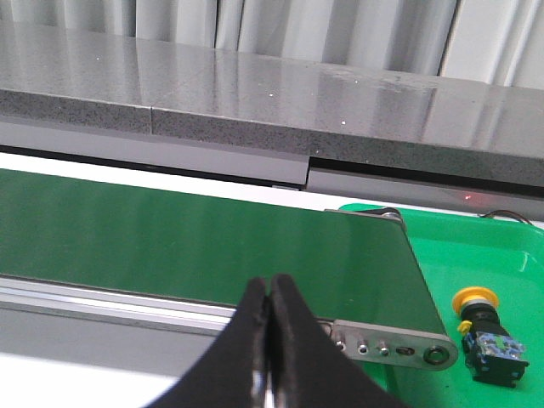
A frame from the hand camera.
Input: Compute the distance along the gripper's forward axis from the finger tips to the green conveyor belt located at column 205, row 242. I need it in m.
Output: 0.207 meters
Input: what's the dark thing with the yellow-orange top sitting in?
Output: the green tray
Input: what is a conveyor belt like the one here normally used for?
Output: moving items along
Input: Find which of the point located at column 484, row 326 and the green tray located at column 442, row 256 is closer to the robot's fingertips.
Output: the point located at column 484, row 326
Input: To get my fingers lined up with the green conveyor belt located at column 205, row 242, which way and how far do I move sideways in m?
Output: left 0.056 meters
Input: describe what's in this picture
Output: A dark green conveyor belt with a metal frame sits in front of a speckled grey stone slab, with a bright green tray at its right end holding a dark item with a yellow-orange top, and a blurry dark gripper in the foreground.
